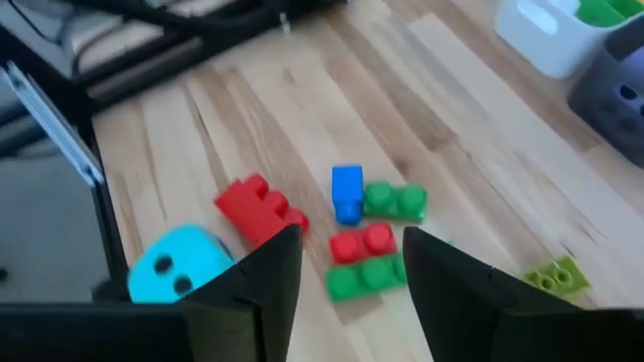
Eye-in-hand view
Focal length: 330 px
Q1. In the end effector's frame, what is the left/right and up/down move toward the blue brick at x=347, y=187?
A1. The alignment correction needed for the blue brick at x=347, y=187 in gripper coordinates is 1.4 cm right and 6.6 cm down.

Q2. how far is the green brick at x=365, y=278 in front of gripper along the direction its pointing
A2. The forward offset of the green brick at x=365, y=278 from the gripper's fingertips along the gripper's axis is 15.0 cm.

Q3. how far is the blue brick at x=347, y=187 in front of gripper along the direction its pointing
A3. The forward offset of the blue brick at x=347, y=187 from the gripper's fingertips along the gripper's axis is 21.7 cm.

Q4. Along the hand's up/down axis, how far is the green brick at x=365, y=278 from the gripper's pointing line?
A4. In the tool frame, the up-or-down offset from the tool line to the green brick at x=365, y=278 is 12.8 cm down.

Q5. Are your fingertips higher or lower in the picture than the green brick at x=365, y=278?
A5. The fingertips are higher in the picture.

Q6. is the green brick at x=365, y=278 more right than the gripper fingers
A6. yes

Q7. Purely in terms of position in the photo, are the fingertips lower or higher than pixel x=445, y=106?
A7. The fingertips are lower in the photo.

